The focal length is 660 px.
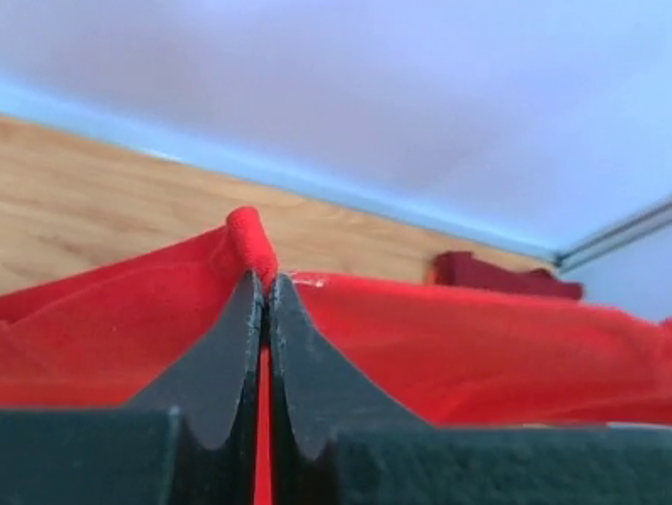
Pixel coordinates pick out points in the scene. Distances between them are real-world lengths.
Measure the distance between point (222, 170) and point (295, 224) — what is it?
11.5cm

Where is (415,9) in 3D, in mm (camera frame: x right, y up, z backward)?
(75, 232, -623)

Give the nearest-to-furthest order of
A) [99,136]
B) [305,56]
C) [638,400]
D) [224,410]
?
[224,410] → [638,400] → [305,56] → [99,136]

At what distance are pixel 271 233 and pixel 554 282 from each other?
48.7 centimetres

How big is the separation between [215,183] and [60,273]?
0.229 metres

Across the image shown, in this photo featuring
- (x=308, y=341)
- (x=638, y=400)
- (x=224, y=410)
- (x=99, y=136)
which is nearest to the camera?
(x=224, y=410)

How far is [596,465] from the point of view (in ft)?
0.112

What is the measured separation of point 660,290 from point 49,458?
1.078 metres

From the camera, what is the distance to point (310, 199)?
87.4 cm

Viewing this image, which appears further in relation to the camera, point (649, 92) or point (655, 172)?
point (655, 172)

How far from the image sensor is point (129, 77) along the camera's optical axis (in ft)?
2.200

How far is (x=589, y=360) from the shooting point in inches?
8.61

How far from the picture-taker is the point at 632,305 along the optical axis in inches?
40.58

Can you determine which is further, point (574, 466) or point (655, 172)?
point (655, 172)

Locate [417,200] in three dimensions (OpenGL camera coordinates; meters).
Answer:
(0.112, 0.074, -0.944)

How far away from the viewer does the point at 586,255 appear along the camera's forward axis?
109.4cm

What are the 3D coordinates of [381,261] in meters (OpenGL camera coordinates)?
(0.059, -0.011, -0.898)

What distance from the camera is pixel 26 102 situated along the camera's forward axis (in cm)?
67.9

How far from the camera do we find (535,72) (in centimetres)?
72.1

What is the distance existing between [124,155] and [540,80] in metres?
0.473

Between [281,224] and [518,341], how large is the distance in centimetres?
62.6

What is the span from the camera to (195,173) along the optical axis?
784 millimetres

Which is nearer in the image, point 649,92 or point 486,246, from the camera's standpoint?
point 649,92
